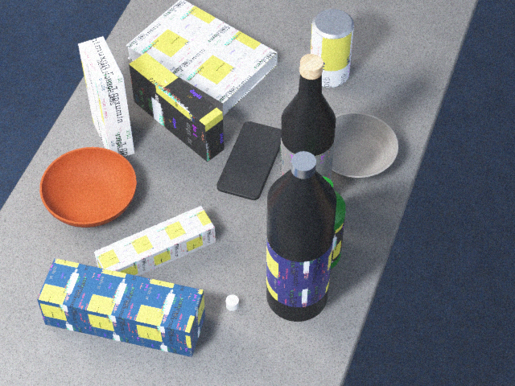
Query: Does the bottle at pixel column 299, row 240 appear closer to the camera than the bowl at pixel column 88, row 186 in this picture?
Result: yes
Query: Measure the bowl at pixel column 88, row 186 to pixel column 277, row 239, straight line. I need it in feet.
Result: 1.3
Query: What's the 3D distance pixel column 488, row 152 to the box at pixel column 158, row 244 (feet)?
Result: 4.1
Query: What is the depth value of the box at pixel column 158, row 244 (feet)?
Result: 5.2
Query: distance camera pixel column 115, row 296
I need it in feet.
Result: 4.9
